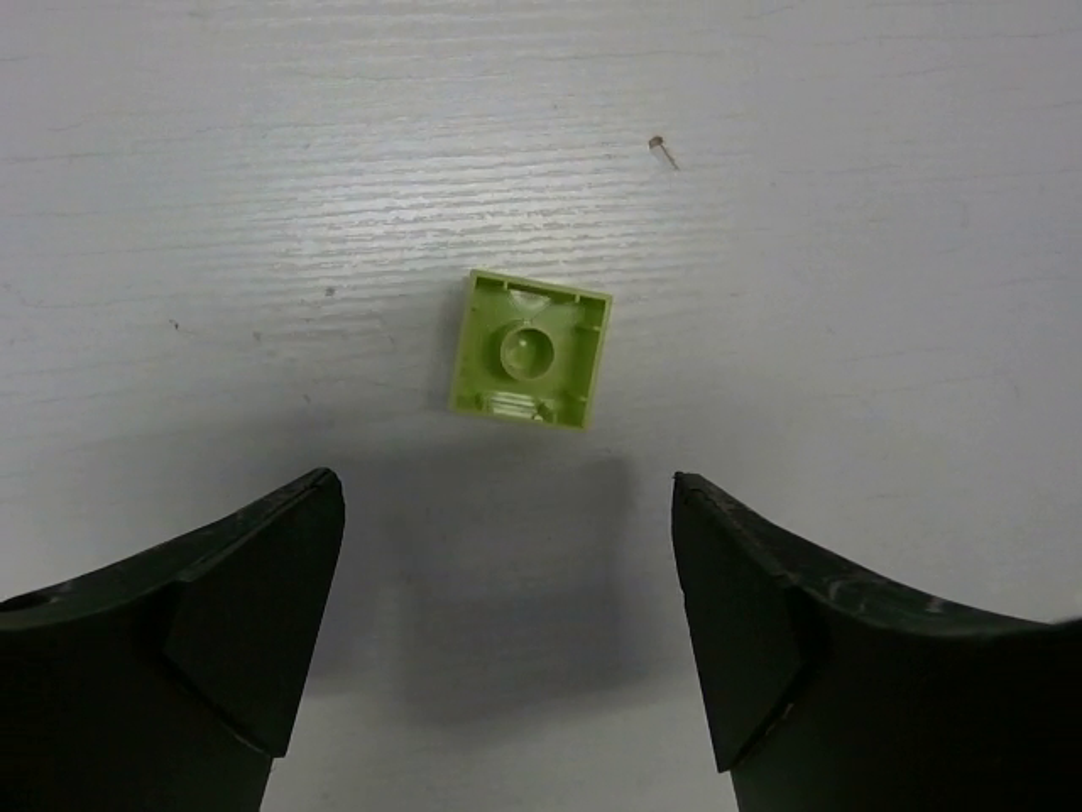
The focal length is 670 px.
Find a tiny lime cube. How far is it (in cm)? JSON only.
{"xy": [531, 339], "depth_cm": 14.9}
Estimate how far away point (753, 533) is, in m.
0.10
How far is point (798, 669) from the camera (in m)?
0.08
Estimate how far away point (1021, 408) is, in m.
0.19
